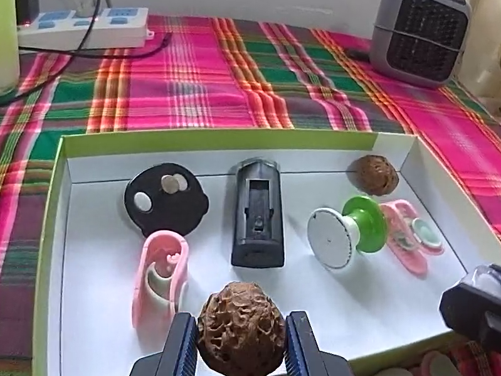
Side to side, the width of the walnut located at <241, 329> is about 2.6 cm.
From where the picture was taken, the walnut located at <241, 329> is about 10.4 cm away.
